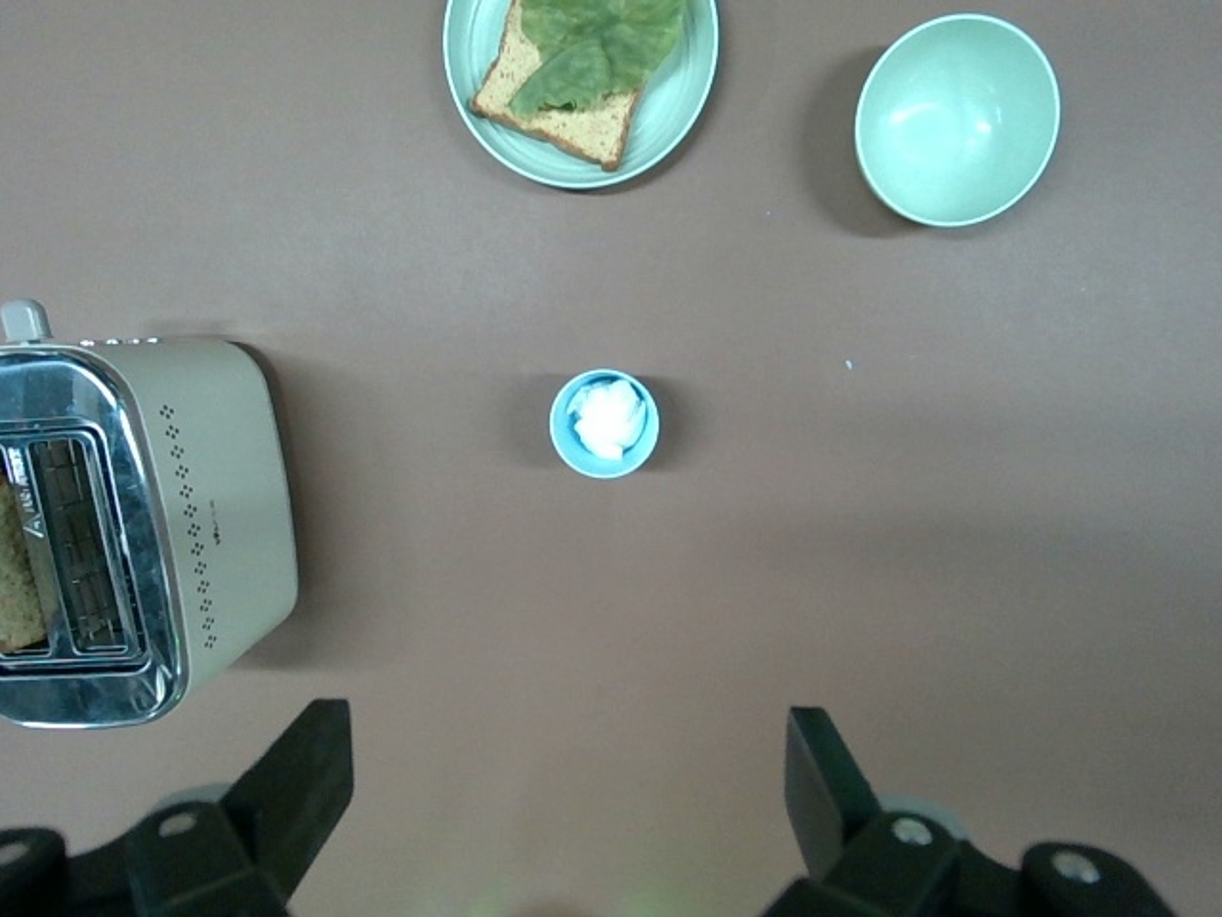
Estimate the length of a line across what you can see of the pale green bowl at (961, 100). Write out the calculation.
Actual size ≈ 13.3 cm
Edge pixels: (856, 120), (1058, 120)
Apparent size = 1058 − 856 = 202 px
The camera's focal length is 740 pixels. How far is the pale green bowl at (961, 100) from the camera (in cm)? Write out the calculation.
Depth = focal length × actual size / apparent size = 740 × 13.3 / 202 = 48.7 cm
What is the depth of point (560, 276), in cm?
58.5
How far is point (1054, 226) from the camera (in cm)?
55.2
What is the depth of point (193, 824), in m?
0.107
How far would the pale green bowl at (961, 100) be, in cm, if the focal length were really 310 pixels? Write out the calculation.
Depth = focal length × actual size / apparent size = 310 × 13.3 / 202 = 20.4 cm
